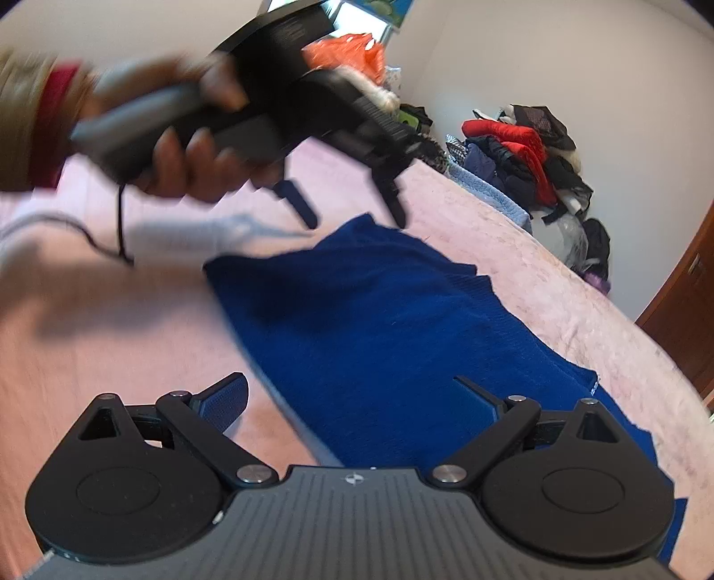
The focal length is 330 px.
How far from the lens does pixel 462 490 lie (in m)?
0.053

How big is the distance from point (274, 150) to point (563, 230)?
194.4 cm

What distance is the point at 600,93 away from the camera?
153.8cm

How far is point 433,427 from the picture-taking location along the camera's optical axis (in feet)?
0.636

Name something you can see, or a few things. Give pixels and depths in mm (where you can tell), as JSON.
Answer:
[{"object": "cable", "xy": [121, 232]}, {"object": "orange bag", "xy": [353, 49], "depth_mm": 1034}, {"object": "sweater", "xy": [379, 304], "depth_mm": 265}]

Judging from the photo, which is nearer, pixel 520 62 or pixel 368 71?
pixel 368 71

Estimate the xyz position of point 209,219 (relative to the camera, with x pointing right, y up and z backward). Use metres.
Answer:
(-0.138, 0.077, -0.294)

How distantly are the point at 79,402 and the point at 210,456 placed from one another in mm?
131

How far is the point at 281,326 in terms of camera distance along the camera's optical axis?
21.6cm

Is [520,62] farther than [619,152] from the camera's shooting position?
Yes

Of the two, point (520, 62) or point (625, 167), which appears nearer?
point (625, 167)

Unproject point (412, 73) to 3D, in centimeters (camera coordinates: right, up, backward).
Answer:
(53.2, 202.1, -245.4)

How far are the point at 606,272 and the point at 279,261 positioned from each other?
7.166 ft

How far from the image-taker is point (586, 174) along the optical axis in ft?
5.927

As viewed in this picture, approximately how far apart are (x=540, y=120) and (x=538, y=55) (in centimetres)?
91.1

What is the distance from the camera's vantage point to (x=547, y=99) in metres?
1.848

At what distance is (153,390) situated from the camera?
0.152m

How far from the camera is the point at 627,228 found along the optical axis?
5.510ft
